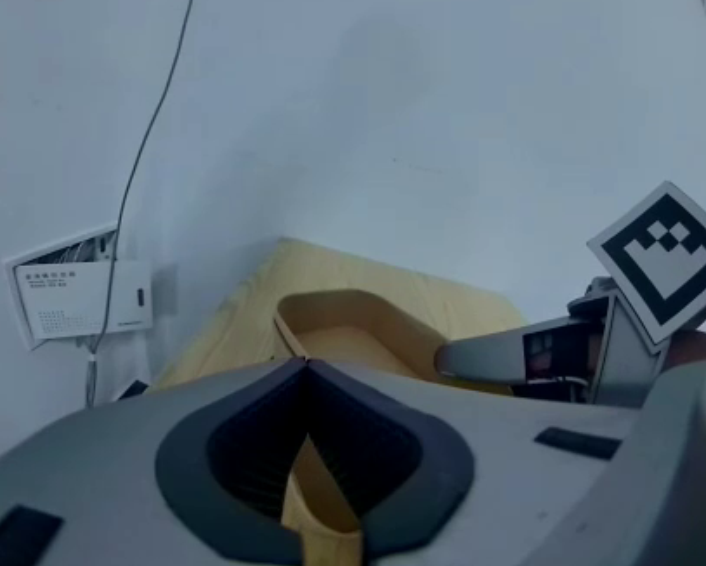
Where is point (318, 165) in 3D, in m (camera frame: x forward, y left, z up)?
(0.544, 0.074, 0.262)

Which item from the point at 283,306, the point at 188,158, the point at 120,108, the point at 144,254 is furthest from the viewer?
the point at 144,254

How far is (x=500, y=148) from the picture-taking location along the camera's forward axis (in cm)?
52.0

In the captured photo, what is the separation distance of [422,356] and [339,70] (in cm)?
56.5

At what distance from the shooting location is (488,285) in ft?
2.219

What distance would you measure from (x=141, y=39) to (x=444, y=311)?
0.901 metres

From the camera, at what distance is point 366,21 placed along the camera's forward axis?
1.294 ft

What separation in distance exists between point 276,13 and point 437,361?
28.00 inches

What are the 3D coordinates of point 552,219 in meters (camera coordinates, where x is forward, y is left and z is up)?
(0.593, -0.514, 0.136)

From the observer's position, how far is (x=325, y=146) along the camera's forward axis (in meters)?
0.524

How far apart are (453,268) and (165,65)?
3.007 ft

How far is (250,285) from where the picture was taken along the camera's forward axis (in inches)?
15.91

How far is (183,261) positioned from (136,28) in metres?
0.627

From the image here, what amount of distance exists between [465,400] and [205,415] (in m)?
0.074

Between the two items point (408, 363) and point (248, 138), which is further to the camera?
point (248, 138)

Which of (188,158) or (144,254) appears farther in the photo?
(144,254)

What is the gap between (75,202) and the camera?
0.360 metres

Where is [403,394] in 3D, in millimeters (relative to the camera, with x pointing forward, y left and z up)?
(84, -16, -36)

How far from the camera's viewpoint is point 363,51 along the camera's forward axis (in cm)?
42.7

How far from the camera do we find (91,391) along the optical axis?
1.539 ft

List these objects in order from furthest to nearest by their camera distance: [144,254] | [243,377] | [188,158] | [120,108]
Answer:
[144,254]
[188,158]
[120,108]
[243,377]

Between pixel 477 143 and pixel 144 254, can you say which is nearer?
pixel 477 143

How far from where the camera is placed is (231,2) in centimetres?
35.0
